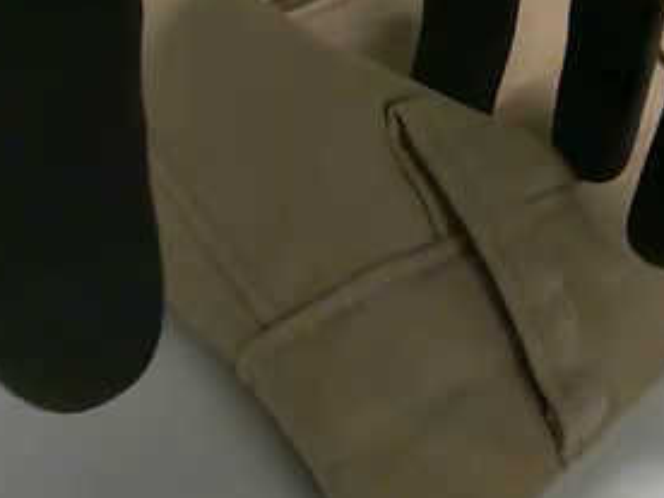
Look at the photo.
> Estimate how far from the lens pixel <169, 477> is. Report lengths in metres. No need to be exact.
The depth is 0.13 metres.
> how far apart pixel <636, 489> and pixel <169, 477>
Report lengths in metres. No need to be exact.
0.08 metres
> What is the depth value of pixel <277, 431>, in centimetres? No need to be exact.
Its depth is about 14 centimetres.
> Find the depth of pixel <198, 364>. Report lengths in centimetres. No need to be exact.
Its depth is about 14 centimetres.
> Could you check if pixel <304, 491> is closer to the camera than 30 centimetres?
Yes.
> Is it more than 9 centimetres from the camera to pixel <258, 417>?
Yes.
